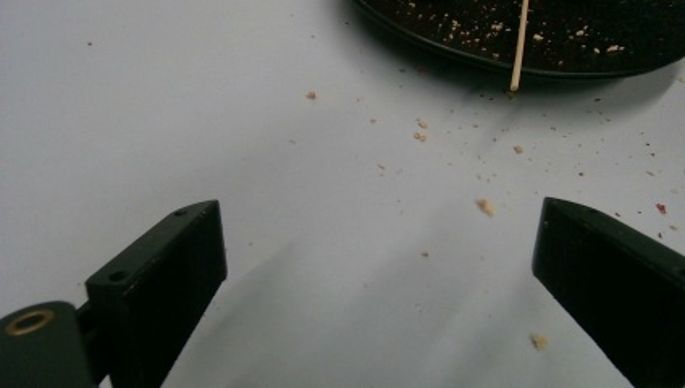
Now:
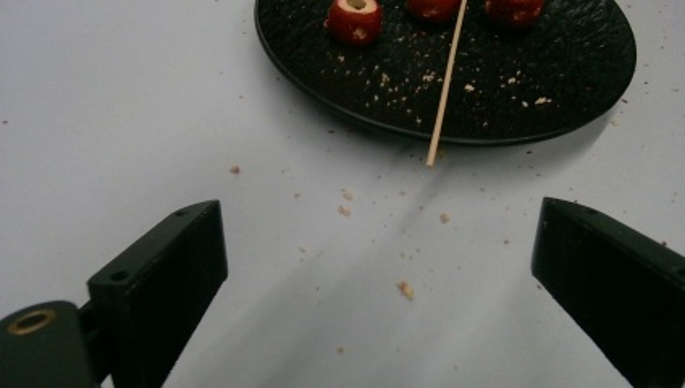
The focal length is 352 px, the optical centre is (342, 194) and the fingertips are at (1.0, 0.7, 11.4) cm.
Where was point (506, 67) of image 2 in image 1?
[573, 22]
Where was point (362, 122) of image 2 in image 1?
[443, 50]
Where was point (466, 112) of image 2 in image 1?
[538, 55]
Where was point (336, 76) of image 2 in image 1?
[410, 17]
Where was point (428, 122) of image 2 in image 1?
[505, 57]
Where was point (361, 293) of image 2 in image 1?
[441, 207]
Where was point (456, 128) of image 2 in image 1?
[533, 64]
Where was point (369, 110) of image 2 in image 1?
[447, 43]
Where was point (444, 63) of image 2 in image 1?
[511, 16]
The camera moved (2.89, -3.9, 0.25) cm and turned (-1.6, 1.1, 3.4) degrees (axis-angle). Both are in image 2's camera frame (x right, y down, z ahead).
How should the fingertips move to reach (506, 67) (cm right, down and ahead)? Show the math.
In image 1: (573, 22)
Lens distortion: small
With the camera's turn undone = (573, 22) rotated by (1.6, -1.1, -3.4) degrees = (556, -1)
Shift in y = -1 - 67 = -68 px
Pixels from centre = -1 - 194 = -195 px
Depth = (focal length × move down - pixels from centre × move ahead) / shift = (352 × (-3.9) - (-195) × 0.25) / (-68) = (-1372.8 - (-48.75)) / (-68) = -1324.05 / (-68) = 19.5 cm
Right of the camera = (x - centre x) × depth / focal length = (506 - 342) × 19.5 / 352 = 9.1 cm
Down from the camera = (y - centre y) × depth / focal length = (67 - 194) × 19.5 / 352 = -7.0 cm
From the fingertips = (right, down, depth) - fingertips = (9.1, -7.0, 19.5) - (1.0, 0.7, 11.4) = (8.1, -7.7, 8.1) cm
Would closing now pinch that exact spot? no
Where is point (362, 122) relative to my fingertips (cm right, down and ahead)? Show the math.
In image 1: (443, 50)
Lens distortion: small
With the camera's turn undone = (443, 50) rotated by (1.6, -1.1, -3.4) degrees = (428, 34)
Shift in y = 34 - 122 = -88 px
Pixels from centre = 34 - 194 = -160 px
Depth = (focal length × move down - pixels from centre × move ahead) / shift = (352 × (-3.9) - (-160) × 0.25) / (-88) = (-1372.8 - (-40)) / (-88) = -1332.8 / (-88) = 15.1 cm
Right of the camera = (x - centre x) × depth / focal length = (362 - 342) × 15.1 / 352 = 0.9 cm
Down from the camera = (y - centre y) × depth / focal length = (122 - 194) × 15.1 / 352 = -3.1 cm
From the fingertips = (right, down, depth) - fingertips = (0.9, -3.1, 15.1) - (1.0, 0.7, 11.4) = (-0.1, -3.8, 3.7) cm
Would closing now pinch that exact spot? no
